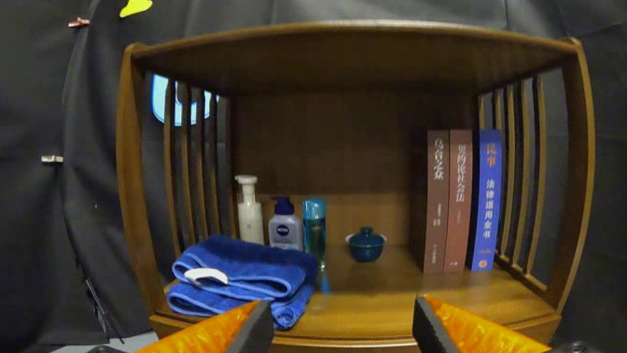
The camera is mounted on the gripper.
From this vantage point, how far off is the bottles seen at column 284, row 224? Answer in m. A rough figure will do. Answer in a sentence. Measured from the camera, the bottles seen at column 284, row 224 are 0.54 meters away.
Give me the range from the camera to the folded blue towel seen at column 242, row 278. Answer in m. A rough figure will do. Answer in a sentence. The depth of the folded blue towel seen at column 242, row 278 is 0.36 meters.
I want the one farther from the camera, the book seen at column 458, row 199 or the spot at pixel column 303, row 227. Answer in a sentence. For the book seen at column 458, row 199 versus the spot at pixel column 303, row 227, the deeper object is the spot at pixel column 303, row 227.
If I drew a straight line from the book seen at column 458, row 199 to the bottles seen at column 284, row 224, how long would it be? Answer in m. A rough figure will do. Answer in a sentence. The segment joining the book seen at column 458, row 199 and the bottles seen at column 284, row 224 has a length of 0.30 meters.
